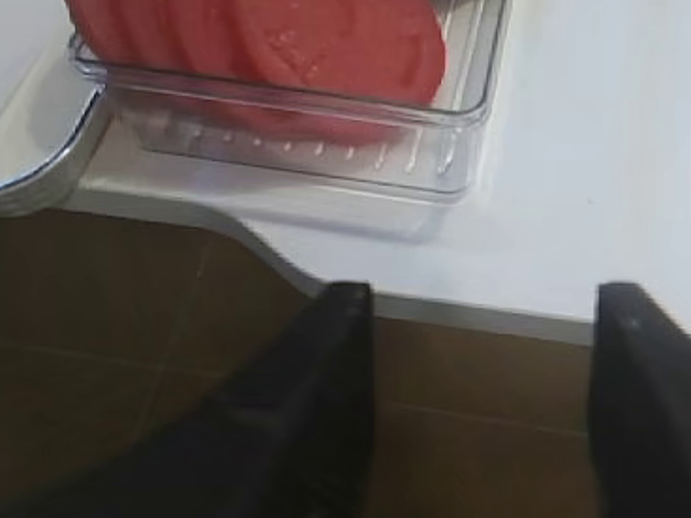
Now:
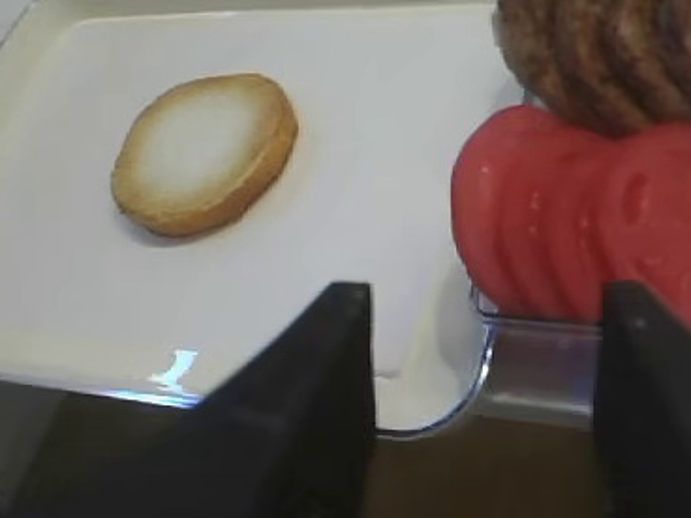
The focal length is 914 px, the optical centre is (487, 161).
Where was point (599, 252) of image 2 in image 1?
[230, 18]
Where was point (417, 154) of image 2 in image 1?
out of view
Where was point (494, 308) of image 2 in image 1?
[98, 57]
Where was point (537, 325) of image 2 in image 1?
[146, 79]
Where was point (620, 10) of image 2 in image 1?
out of view
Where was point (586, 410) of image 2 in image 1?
[199, 200]
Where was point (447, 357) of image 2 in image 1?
[40, 138]
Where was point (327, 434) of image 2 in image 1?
on the gripper
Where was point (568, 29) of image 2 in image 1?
out of view
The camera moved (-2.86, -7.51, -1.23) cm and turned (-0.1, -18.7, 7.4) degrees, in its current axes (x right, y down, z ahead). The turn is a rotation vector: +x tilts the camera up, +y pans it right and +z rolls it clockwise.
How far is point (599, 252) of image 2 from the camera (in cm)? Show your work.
Match in image 1: (230, 18)
Lens distortion: small
Corrected for the turn = (230, 18) rotated by (0.1, 18.7, -7.4) degrees = (518, 36)
Shift in y = 36 − 252 = -216 px
Pixels from centre = 36 − 161 = -125 px
Depth = (focal length × move down − pixels from centre × move ahead) / shift = (914 × (-7.51) − (-125) × (-1.23)) / (-216) = (-6864.14 − 153.75) / (-216) = -7017.89 / (-216) = 32.5 cm
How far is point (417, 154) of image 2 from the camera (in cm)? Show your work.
Match in image 1: out of view, so can't triangulate
Depth by eye ≈ 44.1 cm
